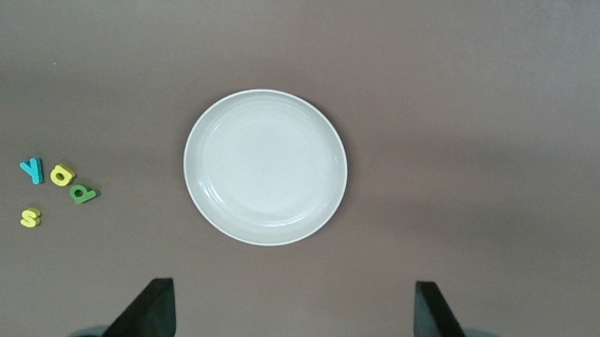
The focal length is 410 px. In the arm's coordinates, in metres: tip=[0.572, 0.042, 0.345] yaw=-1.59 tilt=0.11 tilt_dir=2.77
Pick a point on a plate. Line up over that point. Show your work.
Plate: at (265, 156)
Going straight down, the gripper lands at: (323, 131)
Offset right in the image ~ -0.074 m
Offset up in the image ~ -0.034 m
Image right, in the arm's axes = (cos(yaw), sin(yaw)) = (cos(-1.59), sin(-1.59)) = (-0.019, -1.000)
Image up, in the arm's axes = (-sin(yaw), cos(yaw)) = (1.000, -0.019)
Move = offset right * image right + offset up * image up = -0.074 * (-0.019, -1.000) + (-0.034) * (1.000, -0.019) = (-0.033, 0.075) m
Goal = tip + move = (0.572, 0.042) + (-0.033, 0.075) = (0.539, 0.117) m
Distance to move = sqrt((-0.033)**2 + 0.075**2) = 0.082 m
Lined up before moving (within 0.02 m)? 0.082 >= 0.02, so no
